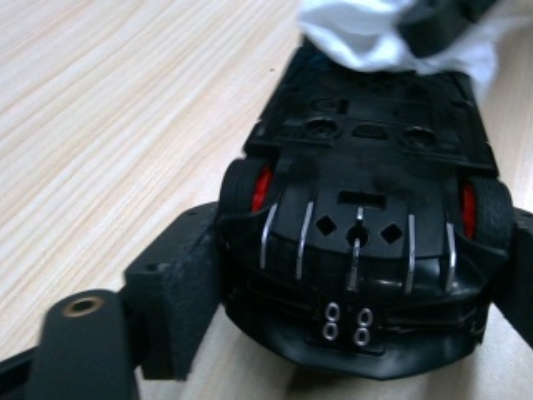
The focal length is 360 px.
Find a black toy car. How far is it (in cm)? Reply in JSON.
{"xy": [363, 220], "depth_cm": 7.1}
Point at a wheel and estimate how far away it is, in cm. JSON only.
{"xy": [487, 204], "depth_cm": 7.4}
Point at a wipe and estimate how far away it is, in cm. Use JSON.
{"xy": [348, 27], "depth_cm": 10.9}
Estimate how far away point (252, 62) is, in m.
0.18
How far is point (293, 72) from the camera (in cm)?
10.3
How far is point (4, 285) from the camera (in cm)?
12.2
